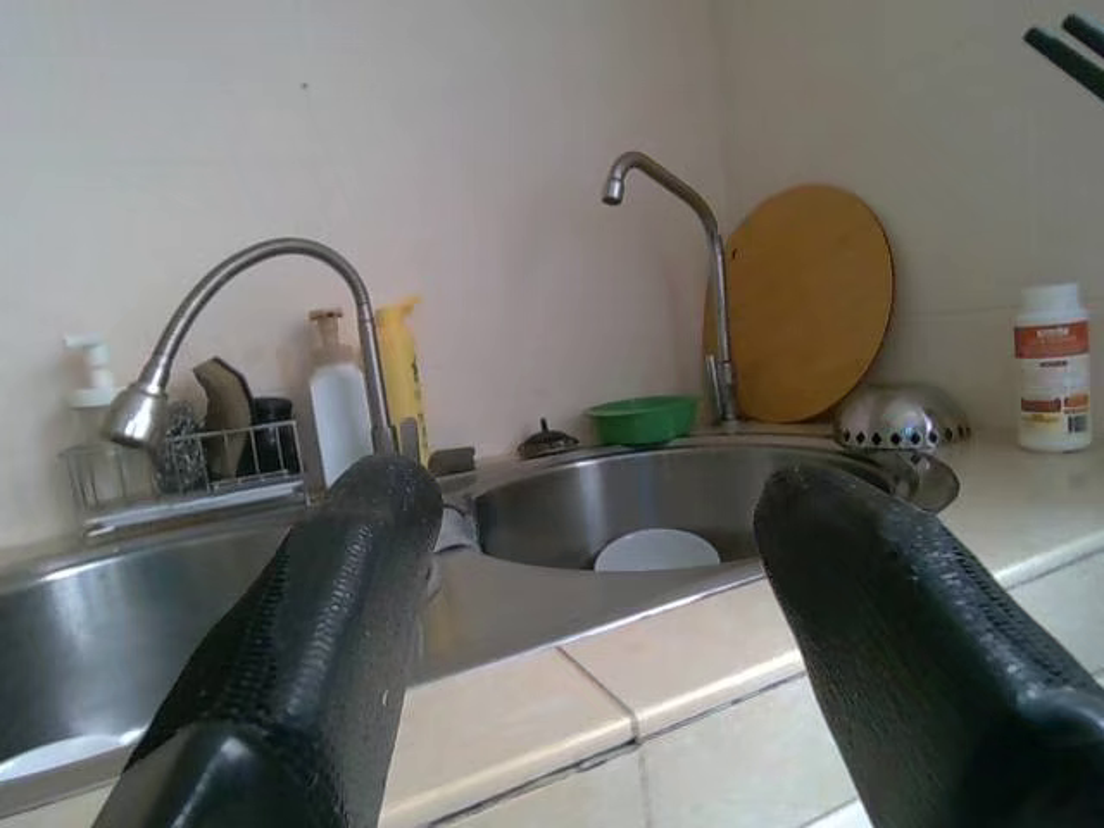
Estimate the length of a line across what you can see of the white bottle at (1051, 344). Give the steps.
Real size ≈ 13.7 cm
Edge pixels: (1048, 286), (1057, 453)
Size in pixels = √((1057 − 1048)² + (453 − 286)²) = 167 px
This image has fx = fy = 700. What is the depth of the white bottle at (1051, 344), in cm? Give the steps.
Distance = focal length × real size / size in pixels = 700 × 13.7 / 167 = 57.4 cm
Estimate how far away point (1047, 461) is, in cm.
55.6
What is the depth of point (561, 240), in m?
0.90
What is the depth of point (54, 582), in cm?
57.5
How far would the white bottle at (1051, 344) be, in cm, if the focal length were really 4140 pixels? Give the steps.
Distance = focal length × real size / size in pixels = 4140 × 13.7 / 167 = 339.6 cm
